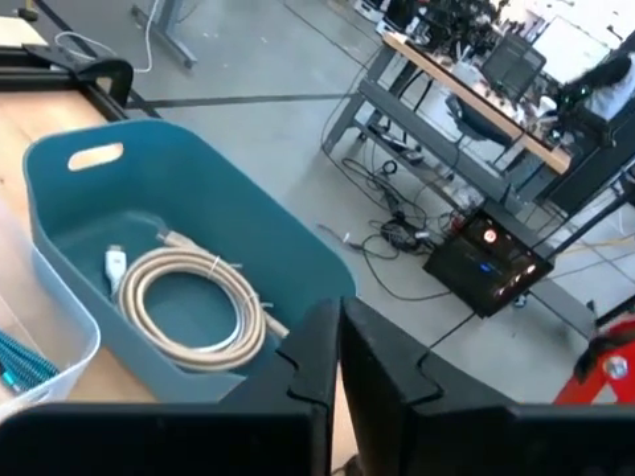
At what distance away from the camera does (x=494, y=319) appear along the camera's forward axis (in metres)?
2.55

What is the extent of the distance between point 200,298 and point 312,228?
5.898ft

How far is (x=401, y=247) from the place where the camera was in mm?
2543

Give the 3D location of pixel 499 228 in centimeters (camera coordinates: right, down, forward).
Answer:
(95.8, -5.3, 230.6)

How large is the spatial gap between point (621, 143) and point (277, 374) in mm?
4582

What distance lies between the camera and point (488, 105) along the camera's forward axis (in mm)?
2360

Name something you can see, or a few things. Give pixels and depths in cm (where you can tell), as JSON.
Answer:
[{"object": "teal bin", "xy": [265, 251], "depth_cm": 45.4}, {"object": "beige coiled cable", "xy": [193, 311]}]

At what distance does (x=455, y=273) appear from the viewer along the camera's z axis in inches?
97.92

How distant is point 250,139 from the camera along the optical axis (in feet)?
8.36

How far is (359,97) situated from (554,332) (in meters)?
1.98

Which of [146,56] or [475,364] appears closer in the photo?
[475,364]

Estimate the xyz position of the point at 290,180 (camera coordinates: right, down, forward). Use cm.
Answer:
(-15.9, -33.0, 245.0)

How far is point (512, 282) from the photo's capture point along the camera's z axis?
2364mm

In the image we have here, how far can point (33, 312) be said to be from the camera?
350 mm

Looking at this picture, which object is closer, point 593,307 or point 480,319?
point 480,319

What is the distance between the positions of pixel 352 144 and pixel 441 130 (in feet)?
2.33

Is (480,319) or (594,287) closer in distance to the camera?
(480,319)

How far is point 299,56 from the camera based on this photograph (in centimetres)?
409.4
